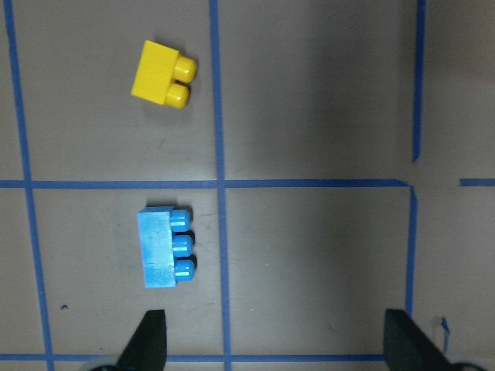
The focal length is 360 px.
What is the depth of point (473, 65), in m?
0.423
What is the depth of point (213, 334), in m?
0.478
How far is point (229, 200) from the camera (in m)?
0.450
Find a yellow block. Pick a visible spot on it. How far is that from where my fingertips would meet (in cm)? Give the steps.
Where the fingertips would meet: pixel (277, 315), depth ≈ 16.0 cm
Yellow block: pixel (162, 67), depth ≈ 39.5 cm
Ahead = object depth − fingertip depth = 39.5 − 16.0 = 23.5 cm
Right of the fingertips ≈ -10.8 cm
Down from the fingertips ≈ -18.9 cm
Total distance = √(ahead² + right² + down²) = √(23.5² + (-10.8)² + (-18.9)²) = 32.0 cm
